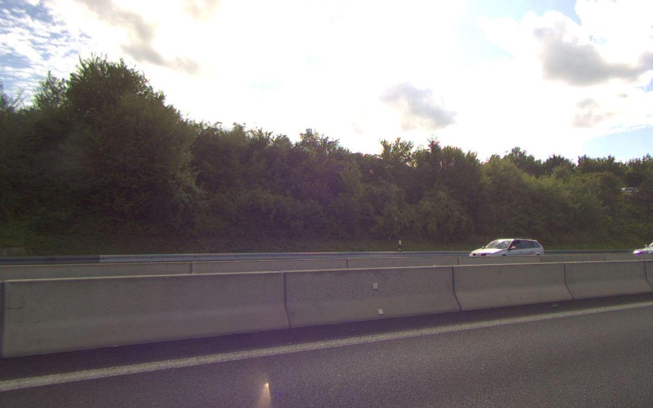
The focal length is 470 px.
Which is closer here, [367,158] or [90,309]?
[90,309]

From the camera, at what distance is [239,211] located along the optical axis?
1134 inches

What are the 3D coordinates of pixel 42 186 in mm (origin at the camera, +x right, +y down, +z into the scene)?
(-15404, -891, 24956)

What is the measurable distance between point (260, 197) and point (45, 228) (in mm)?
11513

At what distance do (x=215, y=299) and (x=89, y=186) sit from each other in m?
21.0

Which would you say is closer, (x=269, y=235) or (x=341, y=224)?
(x=269, y=235)

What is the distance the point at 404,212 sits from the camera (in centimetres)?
3664

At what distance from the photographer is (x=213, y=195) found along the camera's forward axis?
29.6 m

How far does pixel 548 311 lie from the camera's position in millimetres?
8512

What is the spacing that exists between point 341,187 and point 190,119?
1345cm

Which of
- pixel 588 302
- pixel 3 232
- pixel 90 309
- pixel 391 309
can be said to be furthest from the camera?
pixel 3 232

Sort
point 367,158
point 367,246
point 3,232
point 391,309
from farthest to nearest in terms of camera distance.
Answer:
point 367,158
point 367,246
point 3,232
point 391,309

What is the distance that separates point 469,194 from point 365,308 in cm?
3614

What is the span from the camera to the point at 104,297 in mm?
5602

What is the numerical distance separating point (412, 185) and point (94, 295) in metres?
37.6

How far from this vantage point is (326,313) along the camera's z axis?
713 cm

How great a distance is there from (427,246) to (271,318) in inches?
1166

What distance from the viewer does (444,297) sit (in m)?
8.51

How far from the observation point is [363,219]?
35.0 m

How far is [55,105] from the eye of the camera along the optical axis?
27208 mm

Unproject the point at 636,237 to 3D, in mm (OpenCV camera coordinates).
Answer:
(34007, 3517, 51767)

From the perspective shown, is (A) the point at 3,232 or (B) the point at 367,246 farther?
(B) the point at 367,246

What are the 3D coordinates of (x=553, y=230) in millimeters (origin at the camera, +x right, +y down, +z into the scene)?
(22596, 2596, 46670)
